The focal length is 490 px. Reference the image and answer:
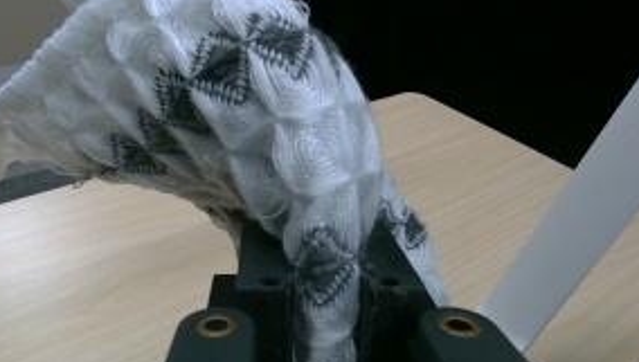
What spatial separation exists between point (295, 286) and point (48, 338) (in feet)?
1.026

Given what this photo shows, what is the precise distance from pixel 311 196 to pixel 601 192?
0.856 feet

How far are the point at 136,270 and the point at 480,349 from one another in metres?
0.360

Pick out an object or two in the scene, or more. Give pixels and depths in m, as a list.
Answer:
- cloth [223, 113]: 0.081 m

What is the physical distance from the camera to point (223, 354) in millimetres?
62

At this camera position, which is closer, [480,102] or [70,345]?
[70,345]

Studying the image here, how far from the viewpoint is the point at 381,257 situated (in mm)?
88

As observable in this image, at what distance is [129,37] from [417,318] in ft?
0.222

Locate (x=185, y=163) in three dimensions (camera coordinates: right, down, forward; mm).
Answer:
(-26, -3, 91)

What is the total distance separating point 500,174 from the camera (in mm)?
592

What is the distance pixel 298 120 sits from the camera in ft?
0.265

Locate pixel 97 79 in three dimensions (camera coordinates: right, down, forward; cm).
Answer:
(-4.0, -1.8, 8.6)

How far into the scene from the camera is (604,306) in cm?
42.9

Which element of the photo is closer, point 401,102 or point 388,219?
point 388,219

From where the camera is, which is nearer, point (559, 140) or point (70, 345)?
point (70, 345)

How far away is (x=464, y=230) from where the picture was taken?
0.490 meters

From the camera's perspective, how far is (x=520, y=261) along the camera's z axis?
0.315 m

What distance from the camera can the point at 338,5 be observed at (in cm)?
154.9
